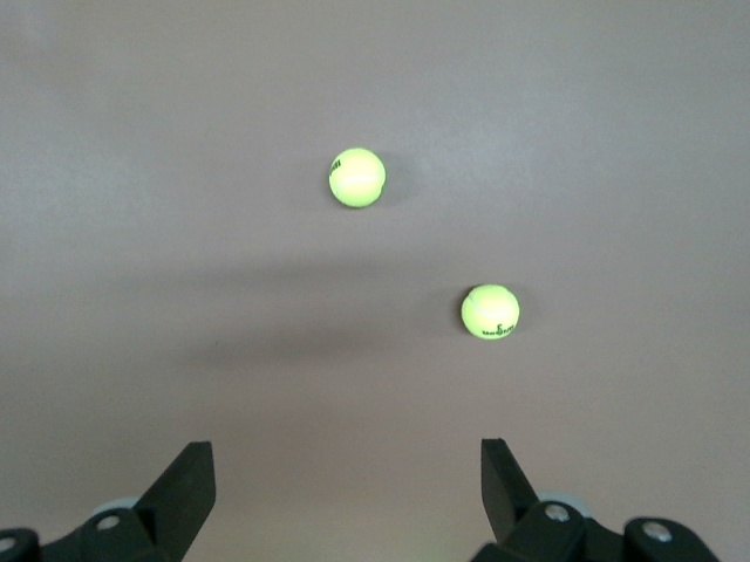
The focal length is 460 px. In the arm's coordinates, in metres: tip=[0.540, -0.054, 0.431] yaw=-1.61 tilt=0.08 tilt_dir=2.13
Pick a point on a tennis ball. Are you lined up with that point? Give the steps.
Tennis ball: at (358, 170)
Where the gripper would land: (388, 274)
Offset right in the image ≈ -0.031 m
Offset up in the image ≈ 0.130 m
Image right, in the arm's axes = (cos(yaw), sin(yaw)) = (cos(-1.61), sin(-1.61)) = (-0.039, -0.999)
Image up, in the arm's axes = (-sin(yaw), cos(yaw)) = (0.999, -0.039)
Move = offset right · image right + offset up · image up = -0.031 · (-0.039, -0.999) + 0.130 · (0.999, -0.039) = (0.131, 0.026) m
Goal = tip + move = (0.540, -0.054) + (0.131, 0.026) = (0.671, -0.028) m
Distance to move = √(0.131² + 0.026²) = 0.134 m
Lined up (within 0.02 m)? 0.134 ≥ 0.02, so no
